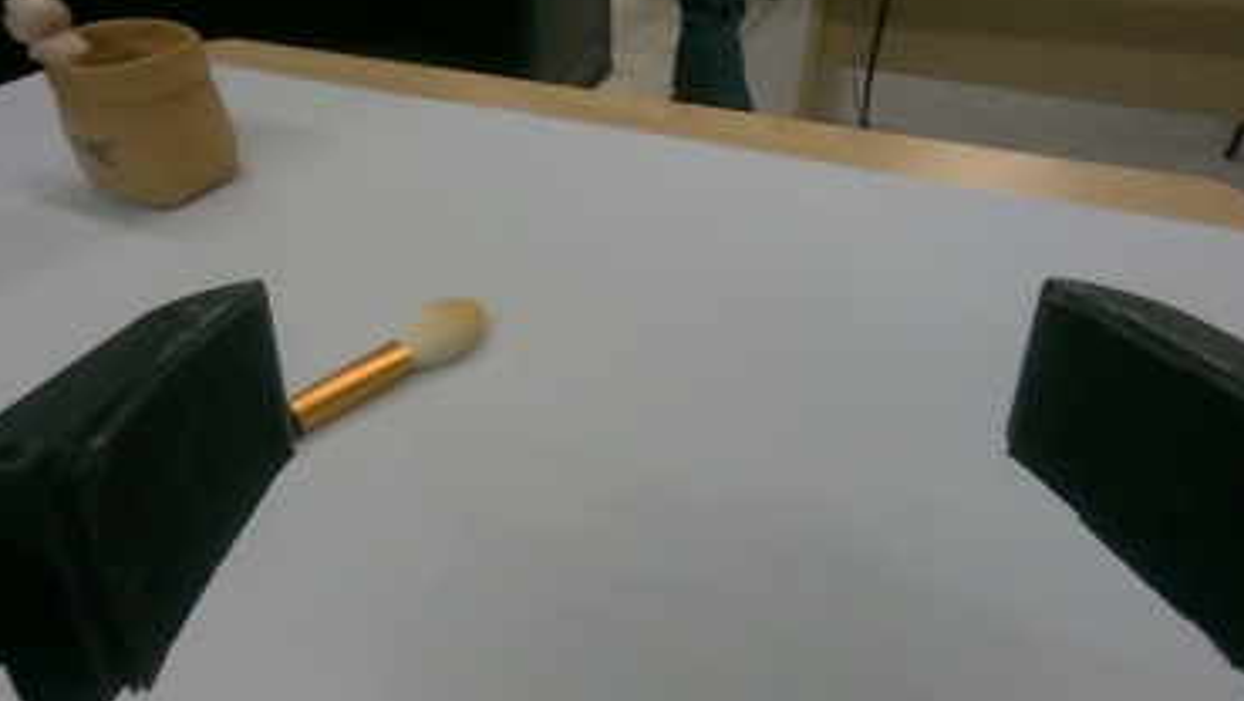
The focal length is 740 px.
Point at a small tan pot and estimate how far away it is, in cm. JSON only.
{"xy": [146, 126], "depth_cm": 36.1}
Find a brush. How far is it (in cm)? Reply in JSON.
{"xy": [446, 331], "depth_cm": 28.2}
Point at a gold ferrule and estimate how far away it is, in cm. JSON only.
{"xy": [386, 365], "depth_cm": 27.2}
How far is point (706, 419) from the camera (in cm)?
26.1
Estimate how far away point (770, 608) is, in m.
0.204
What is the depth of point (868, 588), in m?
0.207
